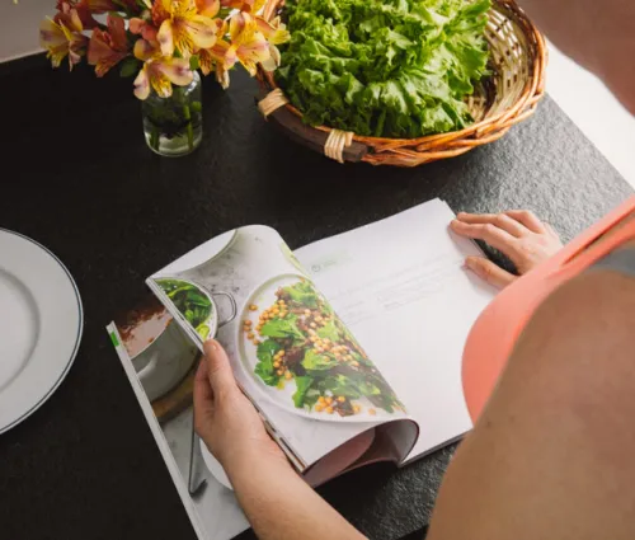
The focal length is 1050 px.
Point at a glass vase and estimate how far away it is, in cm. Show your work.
Location: (174, 120)
Endpoints: (160, 154), (194, 71)
Apparent span = sqrt((194 - 160)^2 + (154 - 71)^2) = 90 px
Real span ≈ 11.0 cm
Depth = focal length * real span / apparent span = 1050 * 11.0 / 90 = 128.3 cm
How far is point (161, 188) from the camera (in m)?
1.309
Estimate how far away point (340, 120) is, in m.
1.277
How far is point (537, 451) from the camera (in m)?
0.790
